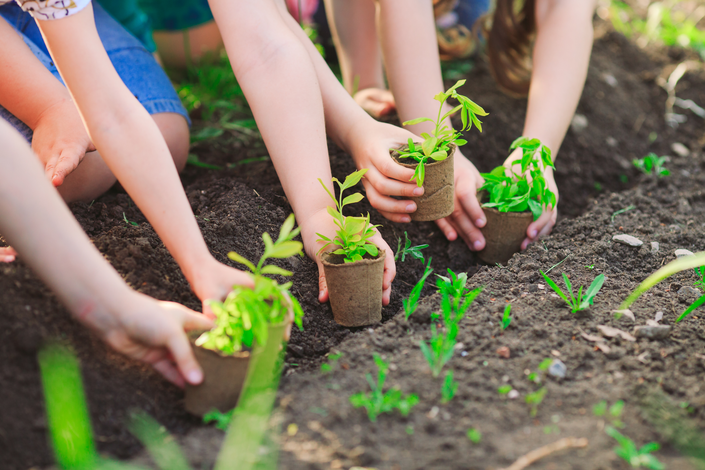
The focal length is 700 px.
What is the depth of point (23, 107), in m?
0.81
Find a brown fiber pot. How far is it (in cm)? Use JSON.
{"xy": [355, 289], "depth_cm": 67.1}
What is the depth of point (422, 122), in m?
0.90
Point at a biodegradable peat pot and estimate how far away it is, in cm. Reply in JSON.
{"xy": [221, 377], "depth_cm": 56.4}
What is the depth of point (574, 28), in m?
0.97
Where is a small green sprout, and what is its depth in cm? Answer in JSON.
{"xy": [442, 133], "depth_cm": 73.3}
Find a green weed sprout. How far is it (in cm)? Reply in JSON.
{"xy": [256, 300], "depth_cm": 54.9}
